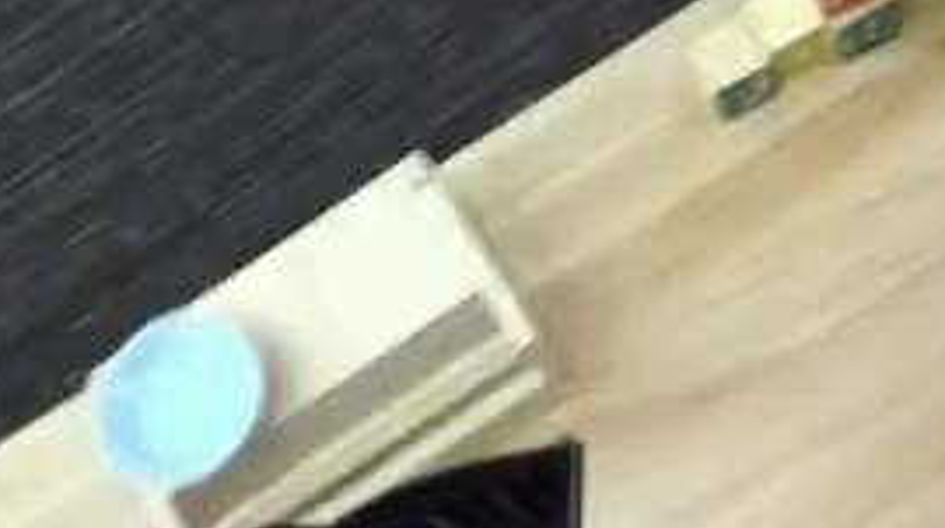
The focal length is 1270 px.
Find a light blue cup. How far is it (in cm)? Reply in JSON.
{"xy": [180, 386], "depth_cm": 55.0}
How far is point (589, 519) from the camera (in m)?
0.55
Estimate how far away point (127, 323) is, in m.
1.71
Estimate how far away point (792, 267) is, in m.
0.56
